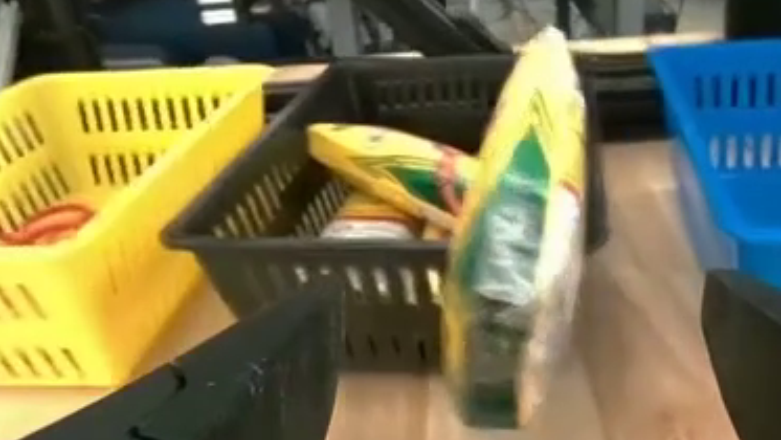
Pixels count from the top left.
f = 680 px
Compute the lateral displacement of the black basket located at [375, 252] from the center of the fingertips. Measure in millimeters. Left: 35 millimeters.
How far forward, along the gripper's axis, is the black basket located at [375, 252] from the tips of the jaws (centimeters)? 5 centimeters.
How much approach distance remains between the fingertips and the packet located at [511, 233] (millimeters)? 13 millimeters.
